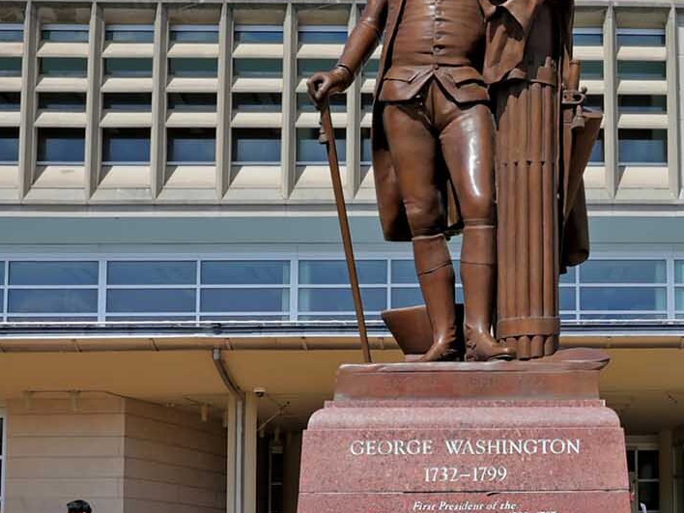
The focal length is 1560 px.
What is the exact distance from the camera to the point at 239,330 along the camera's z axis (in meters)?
20.4

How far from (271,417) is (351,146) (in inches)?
208

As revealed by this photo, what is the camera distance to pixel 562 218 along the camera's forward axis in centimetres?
683

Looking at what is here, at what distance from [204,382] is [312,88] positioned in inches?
602

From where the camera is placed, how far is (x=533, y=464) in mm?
5850

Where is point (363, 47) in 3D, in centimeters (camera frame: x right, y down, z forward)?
(11, -91, 705)

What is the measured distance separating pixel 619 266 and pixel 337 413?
64.3 feet

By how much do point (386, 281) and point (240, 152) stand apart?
4.16 m

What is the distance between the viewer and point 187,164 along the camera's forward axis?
27888 mm

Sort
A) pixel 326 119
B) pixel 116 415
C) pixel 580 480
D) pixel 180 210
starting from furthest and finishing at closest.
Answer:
pixel 180 210, pixel 116 415, pixel 326 119, pixel 580 480

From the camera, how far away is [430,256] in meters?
6.66

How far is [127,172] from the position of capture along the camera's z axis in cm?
2770

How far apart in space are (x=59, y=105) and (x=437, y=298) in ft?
74.3

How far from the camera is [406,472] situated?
232 inches

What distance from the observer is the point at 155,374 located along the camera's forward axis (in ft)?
70.7

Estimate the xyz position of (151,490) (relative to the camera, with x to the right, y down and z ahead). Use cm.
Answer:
(-273, 344, 2368)

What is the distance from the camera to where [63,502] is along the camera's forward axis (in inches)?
907

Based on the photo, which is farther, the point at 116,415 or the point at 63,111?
the point at 63,111

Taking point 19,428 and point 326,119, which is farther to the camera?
point 19,428

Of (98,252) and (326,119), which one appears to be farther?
(98,252)

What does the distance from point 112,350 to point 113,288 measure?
655 centimetres

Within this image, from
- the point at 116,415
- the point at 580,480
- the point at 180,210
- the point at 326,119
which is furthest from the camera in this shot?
the point at 180,210

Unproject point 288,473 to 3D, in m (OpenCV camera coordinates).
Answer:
(-0.92, 3.82, 27.97)
